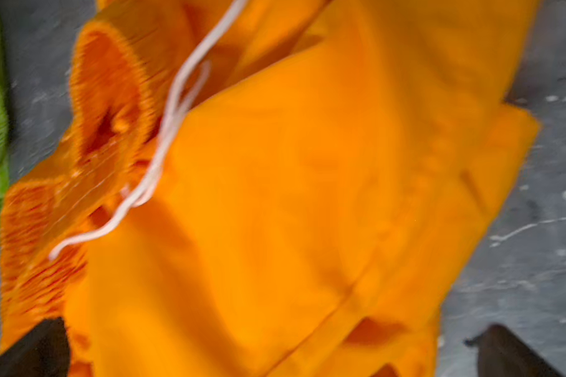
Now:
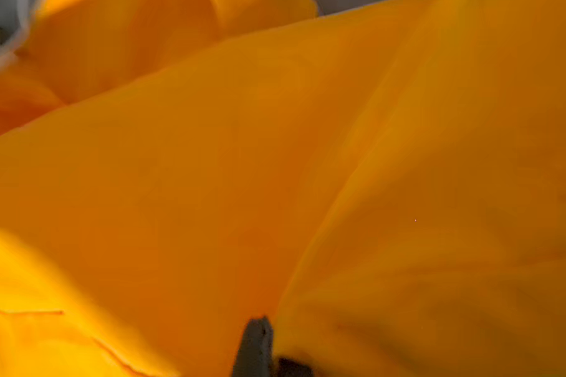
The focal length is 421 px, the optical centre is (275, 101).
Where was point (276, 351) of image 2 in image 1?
on the gripper
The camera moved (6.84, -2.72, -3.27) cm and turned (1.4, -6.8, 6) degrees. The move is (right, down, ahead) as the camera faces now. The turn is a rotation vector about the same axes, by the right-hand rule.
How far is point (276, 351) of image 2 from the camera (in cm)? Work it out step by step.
In image 1: it moves with the camera, so can't triangulate
Depth ≈ 8.1 cm
